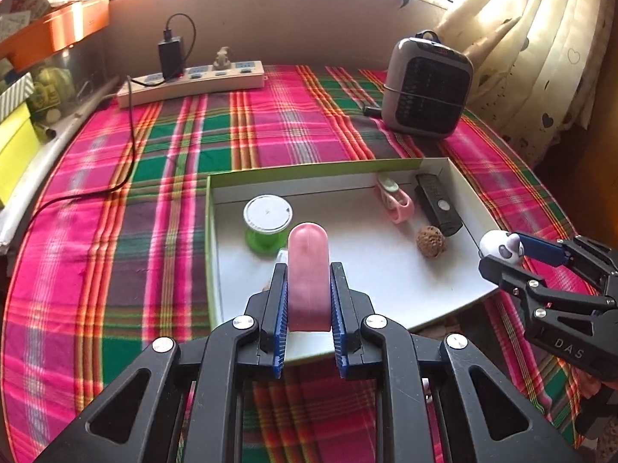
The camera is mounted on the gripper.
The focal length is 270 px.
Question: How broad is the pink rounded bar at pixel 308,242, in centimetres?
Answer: ~1.7cm

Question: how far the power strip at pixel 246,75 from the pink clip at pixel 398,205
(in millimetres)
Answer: ~309mm

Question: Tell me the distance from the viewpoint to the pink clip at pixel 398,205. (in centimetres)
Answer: ~21.7cm

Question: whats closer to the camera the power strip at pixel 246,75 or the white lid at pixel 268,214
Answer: the white lid

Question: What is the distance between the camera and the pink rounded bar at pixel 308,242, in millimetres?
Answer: ~112mm

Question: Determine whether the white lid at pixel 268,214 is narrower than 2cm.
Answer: nope

